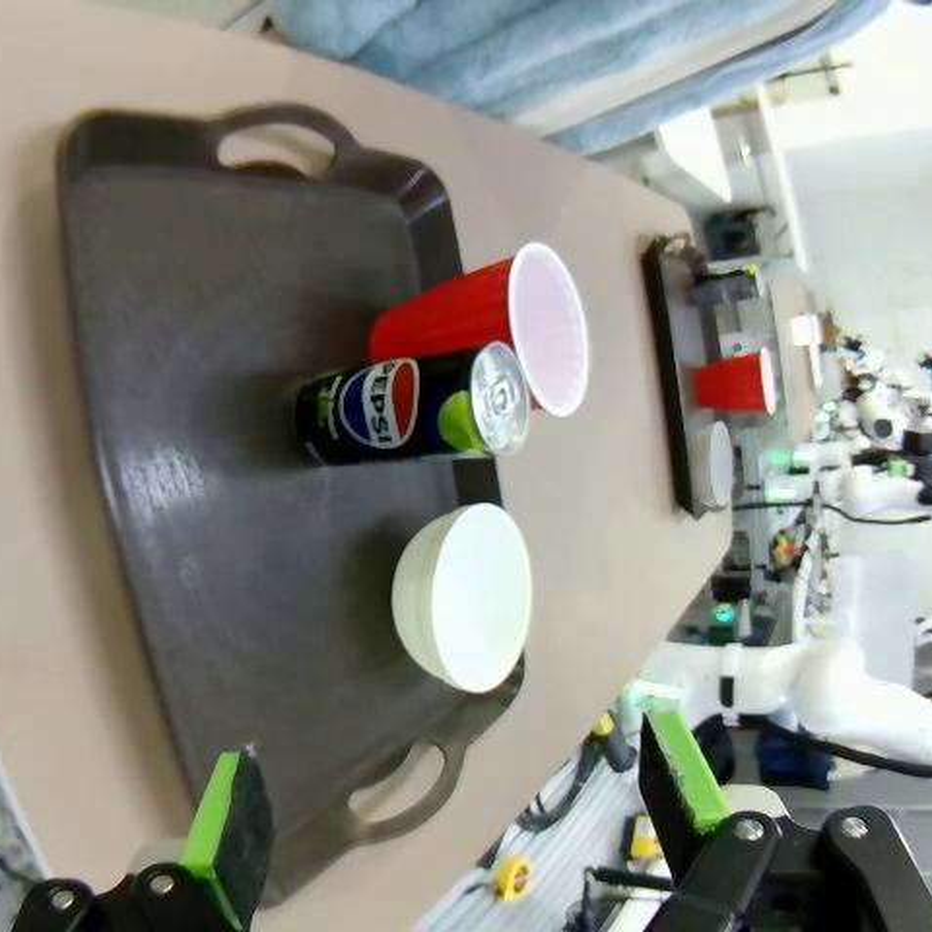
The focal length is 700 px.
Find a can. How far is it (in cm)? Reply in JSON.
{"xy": [463, 402], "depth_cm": 29.6}
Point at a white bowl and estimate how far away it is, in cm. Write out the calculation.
Pixel: (463, 591)
Opposite edges: (462, 509), (462, 688)
Span in the image = 688 - 509 = 179 px
Physical span ≈ 10.2 cm
Depth = focal length × physical span / span in the image = 700 × 10.2 / 179 = 39.9 cm
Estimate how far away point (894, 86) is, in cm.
278.7
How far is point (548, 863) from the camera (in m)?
0.892
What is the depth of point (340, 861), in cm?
38.1
